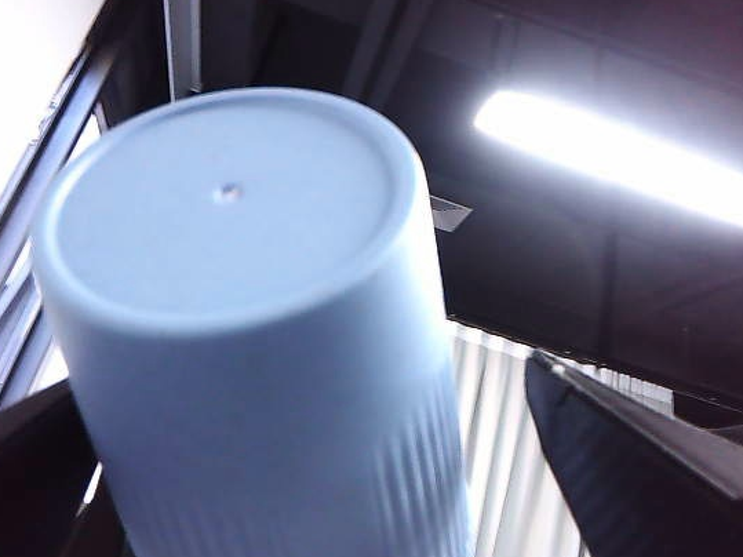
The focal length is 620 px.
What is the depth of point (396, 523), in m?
0.09
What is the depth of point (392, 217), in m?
0.08
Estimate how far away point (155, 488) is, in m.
0.09
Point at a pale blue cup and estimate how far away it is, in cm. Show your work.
Position in the image: (236, 211)
Endpoints: (69, 375), (444, 319)
Size in the image = √((444 - 69)² + (375 - 319)²) = 379 px
Physical size ≈ 5.3 cm
Distance = focal length · physical size / size in the image = 620 · 5.3 / 379 = 8.7 cm
